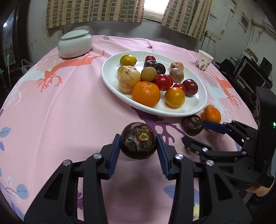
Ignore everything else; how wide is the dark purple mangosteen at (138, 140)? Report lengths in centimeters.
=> 3.8
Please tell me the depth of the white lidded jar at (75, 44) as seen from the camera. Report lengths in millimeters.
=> 252
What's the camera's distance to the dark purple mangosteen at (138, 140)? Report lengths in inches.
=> 4.1
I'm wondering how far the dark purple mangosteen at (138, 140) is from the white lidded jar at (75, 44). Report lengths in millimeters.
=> 351
